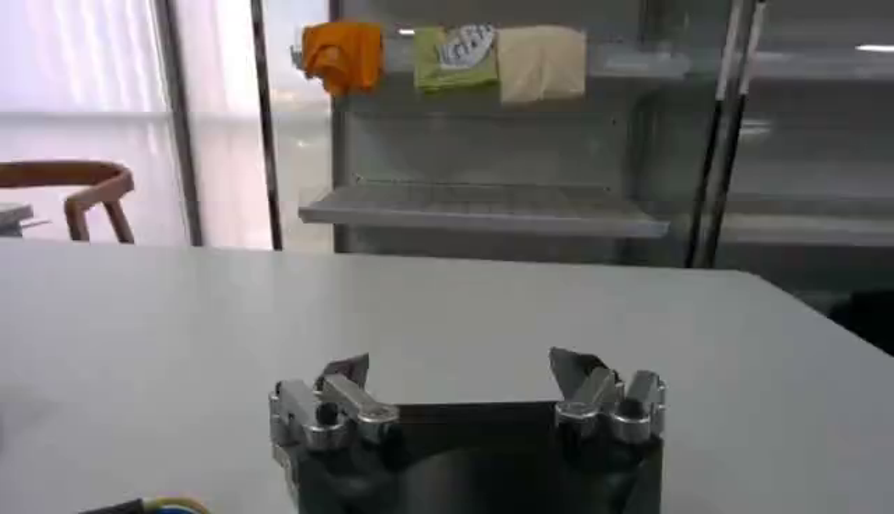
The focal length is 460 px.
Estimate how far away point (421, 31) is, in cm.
102.5
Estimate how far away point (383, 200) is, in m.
1.256
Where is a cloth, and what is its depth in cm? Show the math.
Location: (541, 52)
Endpoints: (499, 64), (585, 64)
Span in the image = 585 − 499 = 86 px
Physical span ≈ 18.8 cm
Distance from the camera = focal length × physical span ÷ span in the image = 460 × 18.8 ÷ 86 = 100.6 cm
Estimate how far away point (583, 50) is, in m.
0.995
